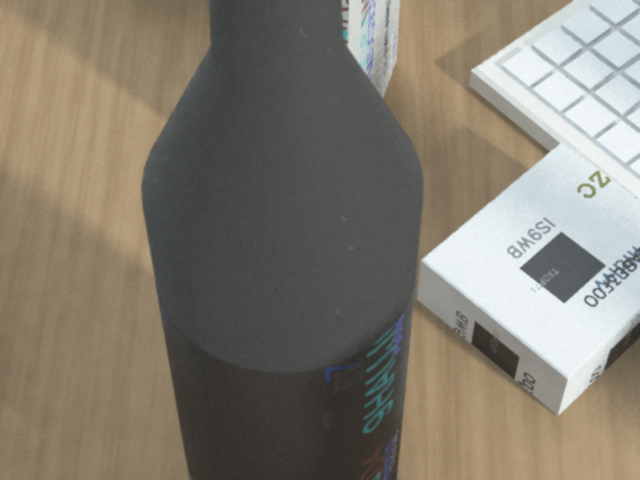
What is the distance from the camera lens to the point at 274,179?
0.345 meters

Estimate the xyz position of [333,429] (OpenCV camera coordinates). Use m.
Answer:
(0.004, 0.056, 0.424)

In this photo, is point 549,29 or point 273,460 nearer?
point 273,460

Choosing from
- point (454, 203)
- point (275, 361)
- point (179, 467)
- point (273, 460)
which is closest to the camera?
point (275, 361)

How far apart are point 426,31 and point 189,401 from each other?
0.293 metres

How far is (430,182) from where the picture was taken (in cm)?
62.0

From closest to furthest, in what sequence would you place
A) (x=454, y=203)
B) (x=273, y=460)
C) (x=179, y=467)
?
(x=273, y=460) → (x=179, y=467) → (x=454, y=203)

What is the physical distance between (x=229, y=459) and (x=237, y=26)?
6.77 inches

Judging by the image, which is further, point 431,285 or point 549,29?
point 549,29

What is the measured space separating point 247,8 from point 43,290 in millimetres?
301

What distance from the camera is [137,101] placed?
64.7 cm

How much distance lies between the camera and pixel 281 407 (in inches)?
16.08

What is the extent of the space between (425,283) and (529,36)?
0.146 meters

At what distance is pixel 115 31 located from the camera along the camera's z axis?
26.47 inches

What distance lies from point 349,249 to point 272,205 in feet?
0.081

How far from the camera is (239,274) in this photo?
360 millimetres

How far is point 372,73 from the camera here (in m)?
0.601

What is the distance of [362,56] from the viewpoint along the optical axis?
0.567 m

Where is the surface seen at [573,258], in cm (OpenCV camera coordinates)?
(9.9, 0.7, 56.1)

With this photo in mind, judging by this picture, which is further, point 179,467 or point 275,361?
point 179,467

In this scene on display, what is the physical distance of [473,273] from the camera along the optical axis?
55.7 cm

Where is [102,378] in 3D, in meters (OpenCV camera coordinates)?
(-0.086, 0.055, 0.564)

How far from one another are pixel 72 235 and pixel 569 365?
0.706 ft
